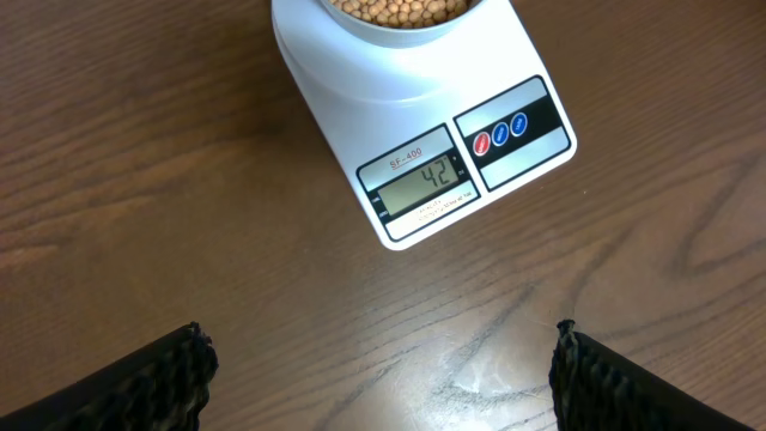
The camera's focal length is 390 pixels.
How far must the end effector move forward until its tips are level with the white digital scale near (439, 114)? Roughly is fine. 19 cm
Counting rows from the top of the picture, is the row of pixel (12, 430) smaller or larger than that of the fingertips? Larger
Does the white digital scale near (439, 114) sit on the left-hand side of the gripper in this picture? No
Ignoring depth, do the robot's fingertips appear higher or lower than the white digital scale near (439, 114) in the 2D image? Lower
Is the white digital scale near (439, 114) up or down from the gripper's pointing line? Up
